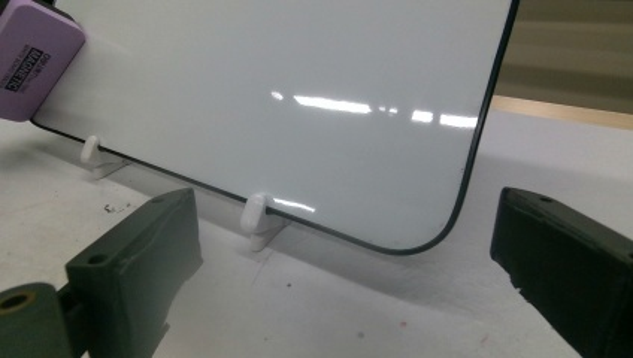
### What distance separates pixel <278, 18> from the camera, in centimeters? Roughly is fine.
Approximately 20 cm.

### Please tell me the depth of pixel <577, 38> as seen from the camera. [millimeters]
It's about 1012 mm away.

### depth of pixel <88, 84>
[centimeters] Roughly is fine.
Estimated at 27 cm.

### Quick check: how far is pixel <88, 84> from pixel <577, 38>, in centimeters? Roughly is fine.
Somewhere around 131 cm.

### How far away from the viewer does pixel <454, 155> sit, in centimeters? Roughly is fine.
Roughly 15 cm from the viewpoint.

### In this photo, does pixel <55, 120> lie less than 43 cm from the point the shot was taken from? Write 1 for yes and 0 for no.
1

